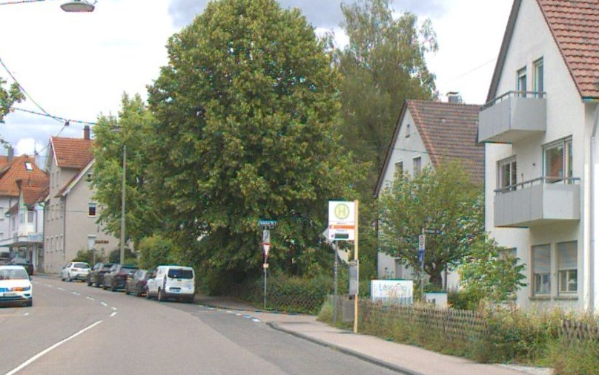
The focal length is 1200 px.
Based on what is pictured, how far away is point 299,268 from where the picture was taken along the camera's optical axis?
63.4 m

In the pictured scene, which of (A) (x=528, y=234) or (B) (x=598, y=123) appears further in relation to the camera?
(A) (x=528, y=234)

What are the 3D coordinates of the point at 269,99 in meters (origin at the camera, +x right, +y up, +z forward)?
(-1.54, 4.31, 62.20)

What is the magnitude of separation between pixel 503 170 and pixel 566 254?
6696 mm

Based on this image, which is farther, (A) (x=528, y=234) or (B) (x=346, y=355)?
(A) (x=528, y=234)

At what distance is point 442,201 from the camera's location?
196 ft

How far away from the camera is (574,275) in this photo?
37741 millimetres

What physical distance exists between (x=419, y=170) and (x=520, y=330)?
3936 cm

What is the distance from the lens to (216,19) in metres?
63.1

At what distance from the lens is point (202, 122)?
6270 centimetres

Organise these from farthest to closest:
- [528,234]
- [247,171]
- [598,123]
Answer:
[247,171] > [528,234] > [598,123]

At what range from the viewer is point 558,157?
3787 cm

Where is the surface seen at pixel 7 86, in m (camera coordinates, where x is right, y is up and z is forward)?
(-12.52, 4.11, 52.34)

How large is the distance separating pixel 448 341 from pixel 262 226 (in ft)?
114

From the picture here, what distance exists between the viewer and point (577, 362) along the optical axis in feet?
56.2

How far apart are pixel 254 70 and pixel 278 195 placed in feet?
20.5

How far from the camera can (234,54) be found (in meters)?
63.9

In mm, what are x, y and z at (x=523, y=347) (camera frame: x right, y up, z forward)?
(4042, -2742, 21402)

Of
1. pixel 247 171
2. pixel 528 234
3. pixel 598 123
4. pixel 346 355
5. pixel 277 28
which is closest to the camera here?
pixel 346 355

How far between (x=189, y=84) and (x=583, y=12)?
2904cm

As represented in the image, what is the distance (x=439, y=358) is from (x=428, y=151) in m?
45.3

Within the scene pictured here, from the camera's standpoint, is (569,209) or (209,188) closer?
(569,209)

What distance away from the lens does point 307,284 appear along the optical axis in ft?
192
